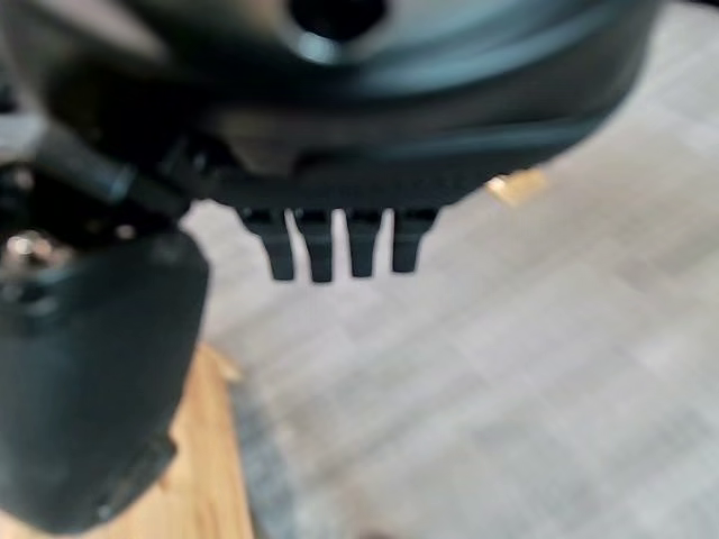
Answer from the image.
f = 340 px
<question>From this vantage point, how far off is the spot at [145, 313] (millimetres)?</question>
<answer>61 mm</answer>
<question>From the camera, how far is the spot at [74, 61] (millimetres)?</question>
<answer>46 mm</answer>
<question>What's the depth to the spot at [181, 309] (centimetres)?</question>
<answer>7 cm</answer>
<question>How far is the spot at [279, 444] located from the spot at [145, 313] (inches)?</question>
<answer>26 in</answer>
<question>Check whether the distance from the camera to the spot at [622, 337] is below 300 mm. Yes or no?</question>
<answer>no</answer>
